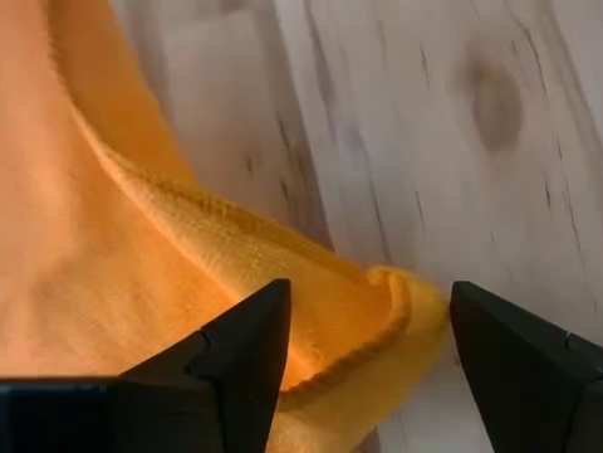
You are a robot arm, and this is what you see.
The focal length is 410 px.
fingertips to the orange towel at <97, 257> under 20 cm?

Yes.

